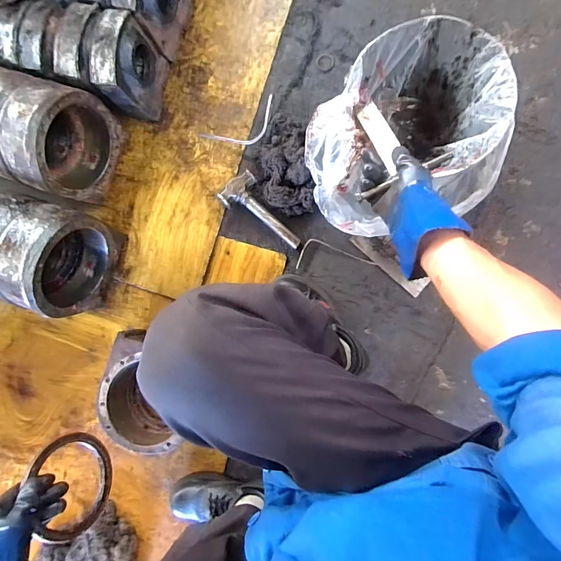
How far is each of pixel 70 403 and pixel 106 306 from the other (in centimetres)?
25.3

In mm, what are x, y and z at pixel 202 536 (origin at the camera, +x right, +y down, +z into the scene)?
(-144, 469, 652)

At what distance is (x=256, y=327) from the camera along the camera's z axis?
14.25 inches

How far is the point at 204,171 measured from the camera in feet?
2.845

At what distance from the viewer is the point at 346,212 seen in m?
0.768

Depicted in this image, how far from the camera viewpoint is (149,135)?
0.896 m

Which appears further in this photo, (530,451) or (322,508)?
(322,508)

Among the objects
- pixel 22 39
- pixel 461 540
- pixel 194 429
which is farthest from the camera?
pixel 22 39

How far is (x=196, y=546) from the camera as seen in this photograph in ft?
1.998

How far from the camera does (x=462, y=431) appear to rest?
42.9 cm

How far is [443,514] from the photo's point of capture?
29.1 centimetres

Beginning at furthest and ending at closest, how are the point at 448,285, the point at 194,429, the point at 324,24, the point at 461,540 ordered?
the point at 324,24, the point at 448,285, the point at 194,429, the point at 461,540

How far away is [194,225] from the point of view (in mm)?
867

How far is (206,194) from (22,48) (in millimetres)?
471

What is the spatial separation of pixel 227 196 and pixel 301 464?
60.4cm

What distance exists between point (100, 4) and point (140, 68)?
0.133 m

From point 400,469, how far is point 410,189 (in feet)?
1.184

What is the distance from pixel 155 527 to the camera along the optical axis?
0.825 metres

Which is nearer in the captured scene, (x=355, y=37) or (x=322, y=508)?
(x=322, y=508)

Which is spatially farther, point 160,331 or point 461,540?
point 160,331

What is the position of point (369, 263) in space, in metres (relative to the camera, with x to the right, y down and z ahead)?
(0.201, -0.038, 0.804)

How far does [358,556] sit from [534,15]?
1.082 m

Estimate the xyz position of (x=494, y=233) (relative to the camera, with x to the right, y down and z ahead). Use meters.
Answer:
(0.467, -0.102, 0.775)
